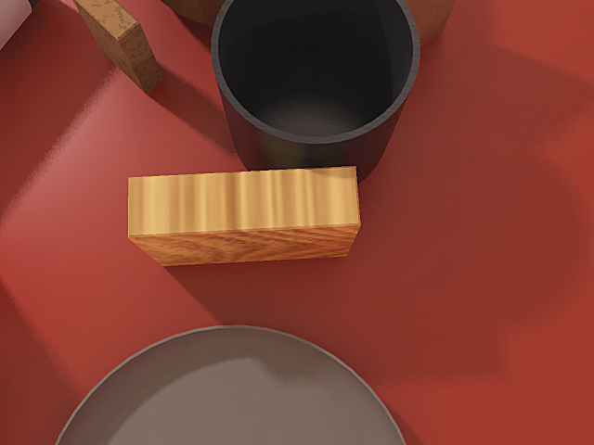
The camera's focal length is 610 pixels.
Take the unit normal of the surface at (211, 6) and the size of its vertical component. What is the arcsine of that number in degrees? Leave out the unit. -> 9
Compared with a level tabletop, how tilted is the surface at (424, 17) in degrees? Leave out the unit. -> 90
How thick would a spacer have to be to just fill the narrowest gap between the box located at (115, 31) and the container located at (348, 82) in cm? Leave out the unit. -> 3.8
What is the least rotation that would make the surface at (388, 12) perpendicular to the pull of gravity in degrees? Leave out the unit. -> 90
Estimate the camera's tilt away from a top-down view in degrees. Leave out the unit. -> 14
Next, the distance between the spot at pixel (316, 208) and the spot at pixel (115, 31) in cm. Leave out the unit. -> 11.9
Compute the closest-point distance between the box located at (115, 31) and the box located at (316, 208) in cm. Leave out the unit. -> 6.7
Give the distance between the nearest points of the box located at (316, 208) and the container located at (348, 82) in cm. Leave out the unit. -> 0.5
